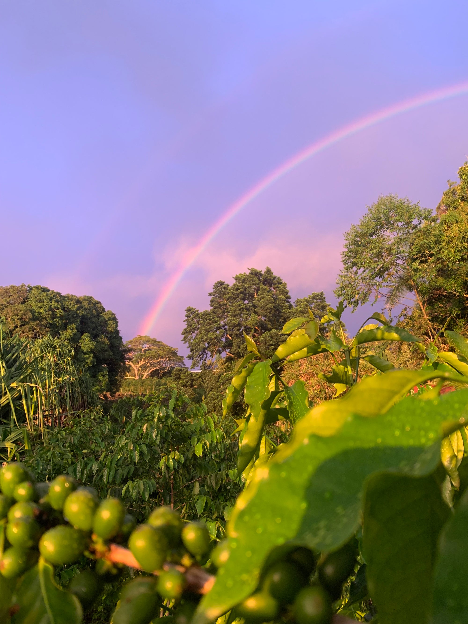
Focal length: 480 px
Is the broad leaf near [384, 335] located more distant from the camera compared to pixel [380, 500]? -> yep
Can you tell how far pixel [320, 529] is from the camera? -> 29 cm
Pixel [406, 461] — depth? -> 30 cm
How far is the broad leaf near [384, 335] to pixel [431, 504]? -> 50 cm
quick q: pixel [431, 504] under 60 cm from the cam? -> yep
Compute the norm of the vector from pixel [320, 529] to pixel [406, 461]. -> 7 cm
